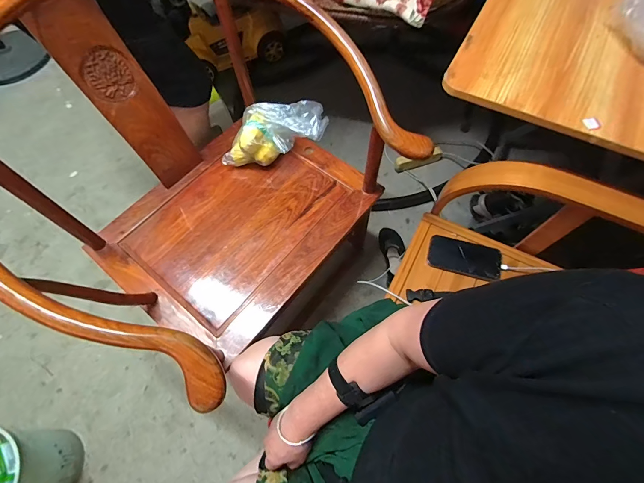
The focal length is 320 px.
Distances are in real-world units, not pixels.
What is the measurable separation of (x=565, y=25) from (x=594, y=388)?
769 millimetres

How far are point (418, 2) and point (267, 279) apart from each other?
2.446 ft

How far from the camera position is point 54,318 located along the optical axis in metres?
0.401

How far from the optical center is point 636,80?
561 mm

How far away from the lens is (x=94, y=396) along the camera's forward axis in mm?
967

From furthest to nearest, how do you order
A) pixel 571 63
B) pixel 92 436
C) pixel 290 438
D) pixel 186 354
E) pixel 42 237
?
pixel 42 237
pixel 92 436
pixel 571 63
pixel 290 438
pixel 186 354

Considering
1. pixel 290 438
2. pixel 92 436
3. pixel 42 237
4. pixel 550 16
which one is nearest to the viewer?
pixel 290 438

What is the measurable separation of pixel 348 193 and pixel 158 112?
1.519 ft

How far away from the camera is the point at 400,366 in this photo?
1.390 ft

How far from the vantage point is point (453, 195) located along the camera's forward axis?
738mm

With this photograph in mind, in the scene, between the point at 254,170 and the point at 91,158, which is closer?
the point at 254,170

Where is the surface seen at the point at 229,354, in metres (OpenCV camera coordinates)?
(-0.182, 0.223, 0.638)

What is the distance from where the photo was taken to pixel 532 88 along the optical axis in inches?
22.04

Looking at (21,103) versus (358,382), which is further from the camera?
(21,103)

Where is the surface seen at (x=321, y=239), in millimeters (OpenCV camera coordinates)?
(-1, -5, 744)

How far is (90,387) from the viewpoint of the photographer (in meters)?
0.979

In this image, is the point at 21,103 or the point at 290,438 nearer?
the point at 290,438

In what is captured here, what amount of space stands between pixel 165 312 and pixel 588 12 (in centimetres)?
107.9

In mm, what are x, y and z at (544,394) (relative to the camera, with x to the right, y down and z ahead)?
(131, 90, 190)

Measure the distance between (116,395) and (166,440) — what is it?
21.1cm

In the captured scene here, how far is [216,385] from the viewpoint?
428 millimetres

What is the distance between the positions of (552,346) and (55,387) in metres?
1.284

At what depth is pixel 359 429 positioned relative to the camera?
468 mm
